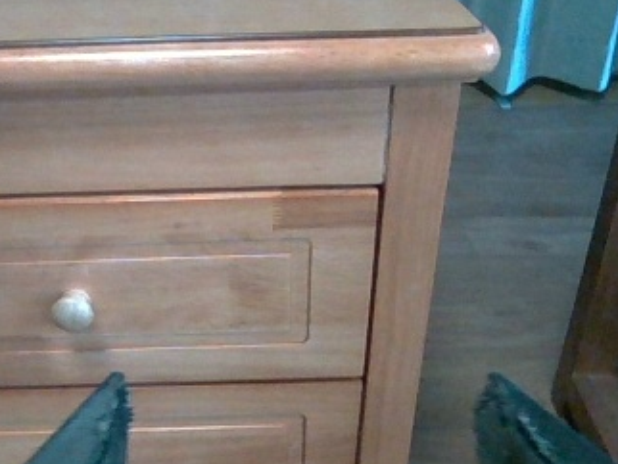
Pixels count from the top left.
**Let me know whether the drawer at pixel 190,298 is farther from the camera than 25 cm. (Y/N)**
Y

**Which sits further from the lens, the surface at 317,369 or the surface at 398,171?**
Of the surface at 398,171 and the surface at 317,369, the one with the larger depth is the surface at 317,369.

**How far is the drawer at pixel 190,298 located from the surface at 288,194? [cm]**
The surface at 288,194 lies at a distance from the drawer at pixel 190,298 of about 9.4 cm.

